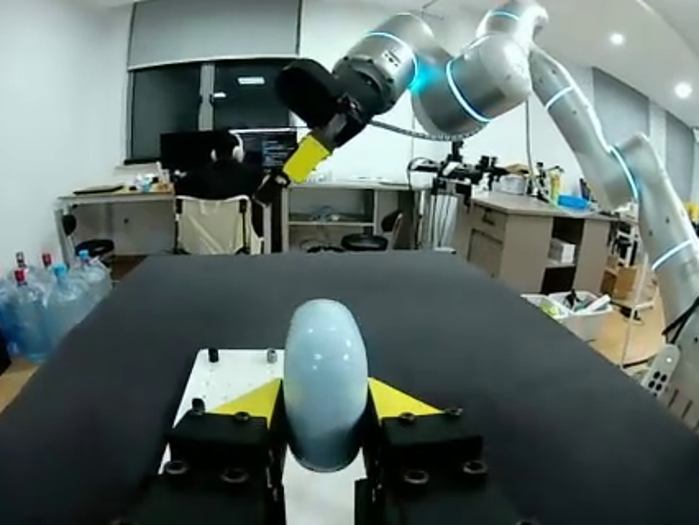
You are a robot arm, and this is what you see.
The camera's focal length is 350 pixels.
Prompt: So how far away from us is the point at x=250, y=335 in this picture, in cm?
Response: ~38.8 centimeters

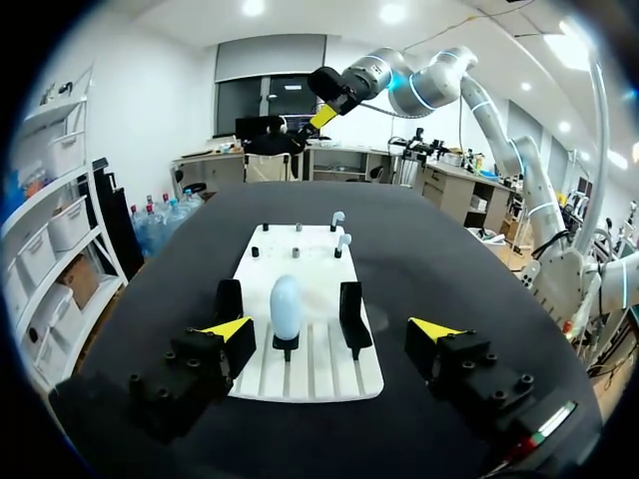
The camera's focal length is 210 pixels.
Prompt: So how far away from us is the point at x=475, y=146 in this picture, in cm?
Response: ~249.2 centimeters

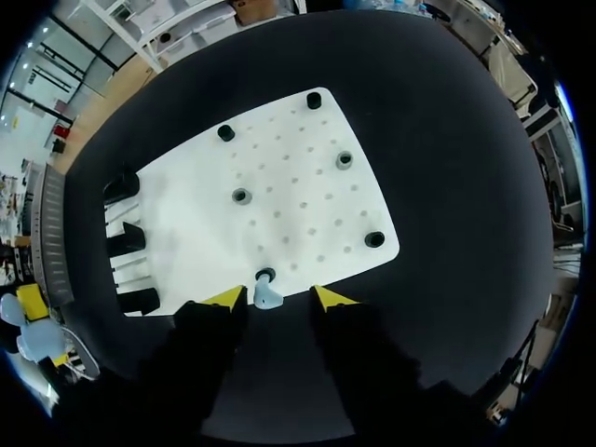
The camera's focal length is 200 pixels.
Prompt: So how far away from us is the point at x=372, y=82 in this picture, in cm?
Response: ~15.1 centimeters

